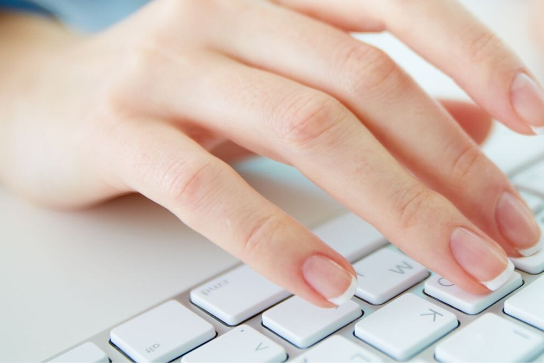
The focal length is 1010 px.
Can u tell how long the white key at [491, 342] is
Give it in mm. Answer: 17 mm
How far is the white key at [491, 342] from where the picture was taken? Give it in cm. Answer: 15.9 cm
